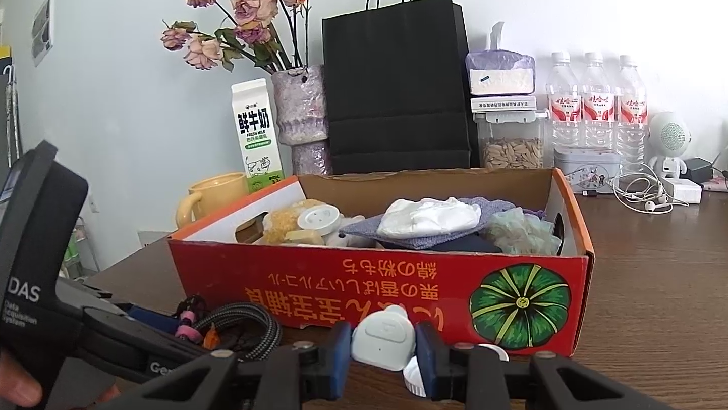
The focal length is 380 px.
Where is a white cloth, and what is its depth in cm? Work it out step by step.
Location: (408, 219)
Edges: (381, 219), (480, 215)
Span in pixels = √((480 − 381)² + (219 − 215)²) = 99 px
Actual span ≈ 7.4 cm
Depth = focal length × actual span ÷ span in pixels = 380 × 7.4 ÷ 99 = 28.4 cm
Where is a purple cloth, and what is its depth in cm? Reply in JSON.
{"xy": [367, 228], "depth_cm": 29.9}
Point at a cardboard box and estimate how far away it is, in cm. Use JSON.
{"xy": [526, 303], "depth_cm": 20.1}
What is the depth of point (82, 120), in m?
1.163
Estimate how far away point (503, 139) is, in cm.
56.3
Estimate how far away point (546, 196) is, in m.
0.386
